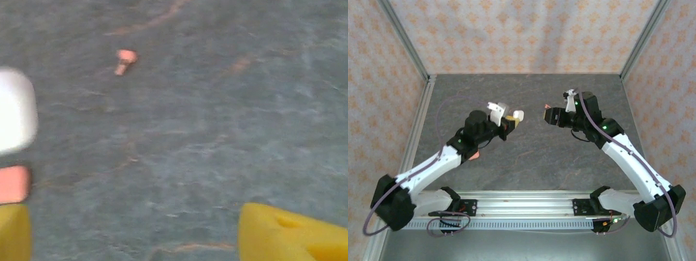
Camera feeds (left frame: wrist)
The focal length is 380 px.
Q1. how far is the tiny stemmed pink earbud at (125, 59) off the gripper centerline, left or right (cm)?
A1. 0.8 cm to the left, roughly.

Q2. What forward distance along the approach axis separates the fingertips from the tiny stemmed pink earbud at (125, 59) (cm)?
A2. Approx. 34.0 cm.

